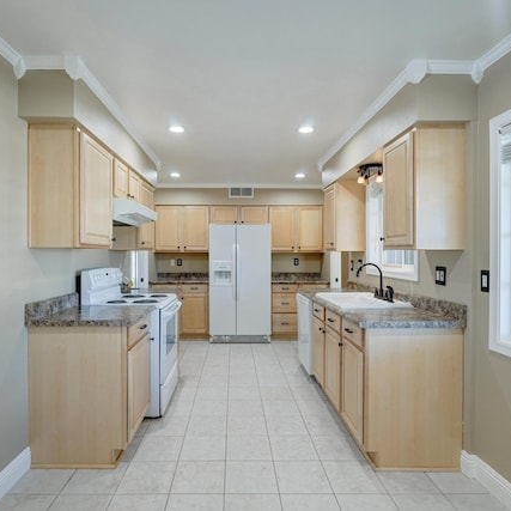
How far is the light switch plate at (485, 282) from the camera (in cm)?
198.6
